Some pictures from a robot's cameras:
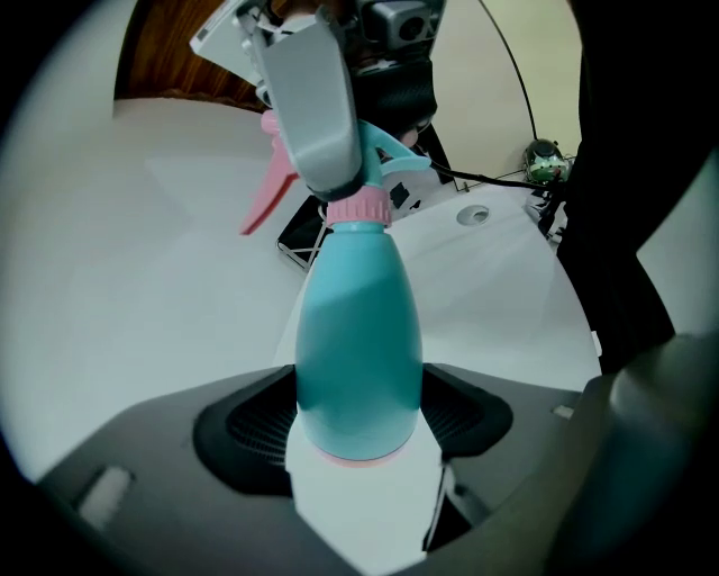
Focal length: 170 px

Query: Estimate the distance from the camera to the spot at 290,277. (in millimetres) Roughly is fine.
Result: 1234
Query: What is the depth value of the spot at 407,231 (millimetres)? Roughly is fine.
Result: 373
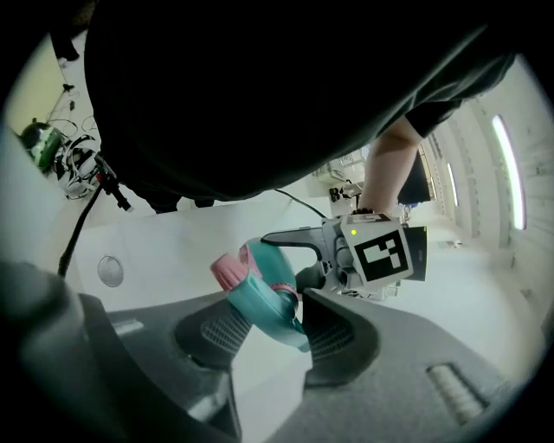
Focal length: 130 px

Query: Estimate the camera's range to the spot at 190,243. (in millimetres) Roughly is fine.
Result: 232
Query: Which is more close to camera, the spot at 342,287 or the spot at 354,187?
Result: spot at 342,287
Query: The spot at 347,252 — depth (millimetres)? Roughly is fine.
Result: 161
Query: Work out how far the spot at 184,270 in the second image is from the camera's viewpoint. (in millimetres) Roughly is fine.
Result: 221
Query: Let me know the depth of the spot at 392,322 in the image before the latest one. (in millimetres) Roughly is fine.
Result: 65
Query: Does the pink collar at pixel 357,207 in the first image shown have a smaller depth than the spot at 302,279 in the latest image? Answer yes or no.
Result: Yes.
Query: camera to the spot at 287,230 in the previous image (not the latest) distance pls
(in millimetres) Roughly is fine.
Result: 1228
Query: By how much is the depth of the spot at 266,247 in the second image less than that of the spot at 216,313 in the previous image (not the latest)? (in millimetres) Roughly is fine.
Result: 585
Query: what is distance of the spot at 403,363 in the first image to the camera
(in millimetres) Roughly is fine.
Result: 66
